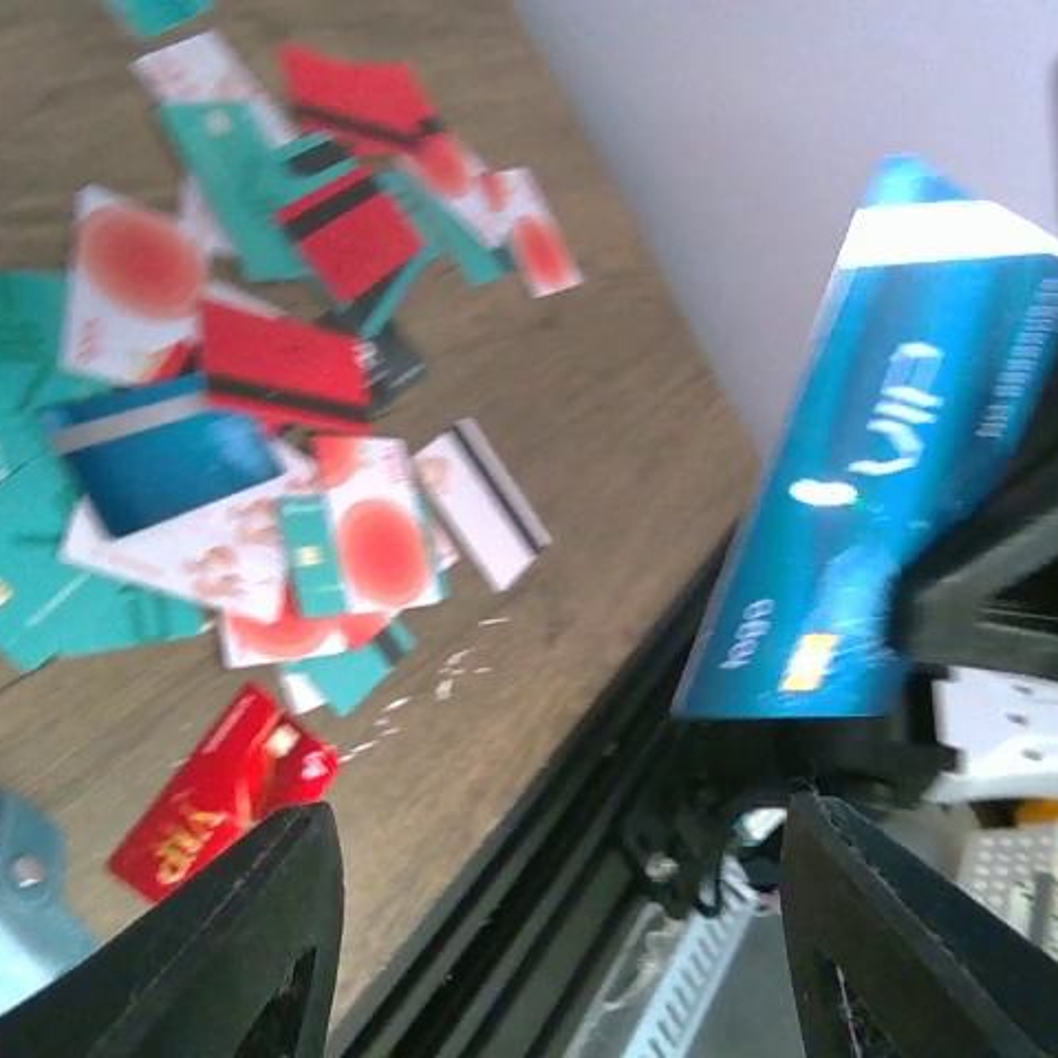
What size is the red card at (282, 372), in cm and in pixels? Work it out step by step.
True span ≈ 8.4 cm
Edge pixels: (200, 354), (370, 393)
Span in the image = √((370 - 200)² + (393 - 354)²) = 174 px
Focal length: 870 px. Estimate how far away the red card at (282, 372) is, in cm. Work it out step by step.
Distance = focal length × true span / span in the image = 870 × 8.4 / 174 = 42.0 cm
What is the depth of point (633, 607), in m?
0.542
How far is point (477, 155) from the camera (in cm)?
55.5
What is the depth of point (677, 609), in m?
0.575
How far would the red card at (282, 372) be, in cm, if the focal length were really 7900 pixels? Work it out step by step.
Distance = focal length × true span / span in the image = 7900 × 8.4 / 174 = 381.4 cm
